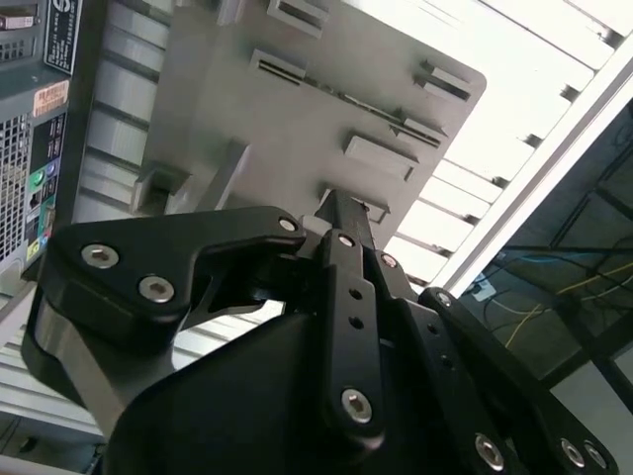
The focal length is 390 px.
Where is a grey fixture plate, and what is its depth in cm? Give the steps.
Position in the image: (221, 94)
Edge pixels: (160, 76), (448, 144)
Apparent span = √((448 − 160)² + (144 − 76)²) = 296 px
Real span ≈ 21.8 cm
Distance = focal length × real span ÷ apparent span = 390 × 21.8 ÷ 296 = 28.7 cm
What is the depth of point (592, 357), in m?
1.185
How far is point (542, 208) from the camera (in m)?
1.219
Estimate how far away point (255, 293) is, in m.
0.118
